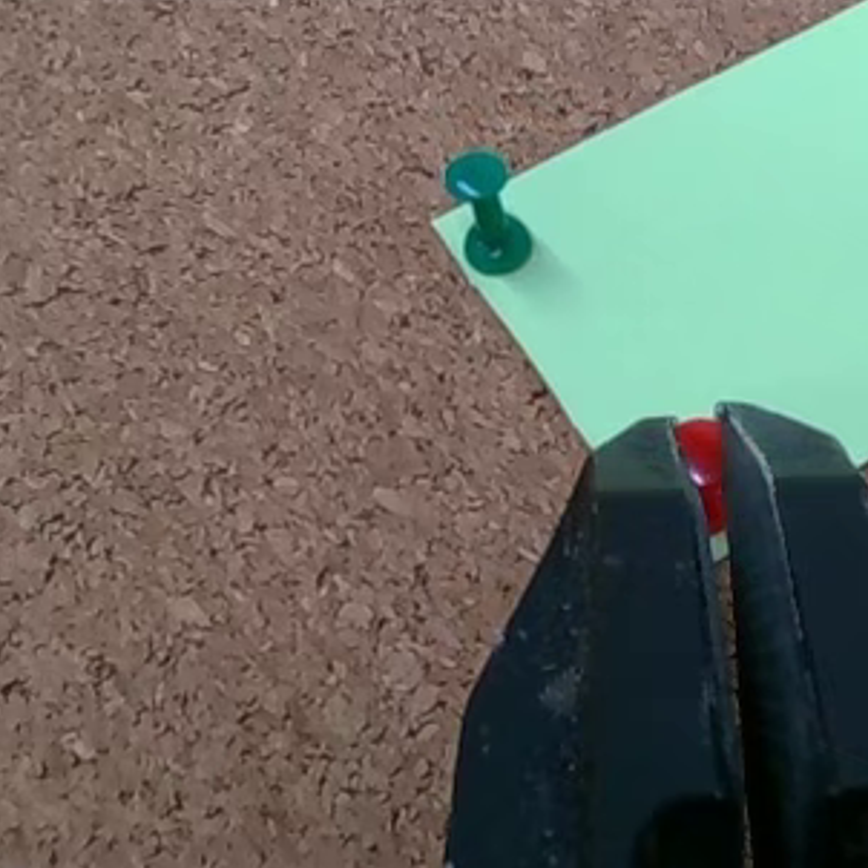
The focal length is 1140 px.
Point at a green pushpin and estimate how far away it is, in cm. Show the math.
Location: (487, 211)
Edge pixels: (469, 154), (506, 271)
Apparent size = √((506 - 469)² + (271 - 154)²) = 123 px
Real size ≈ 1.4 cm
Depth = focal length × real size / apparent size = 1140 × 1.4 / 123 = 13.0 cm
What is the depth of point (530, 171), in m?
0.133
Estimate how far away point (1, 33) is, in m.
0.139
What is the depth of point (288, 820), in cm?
9.4
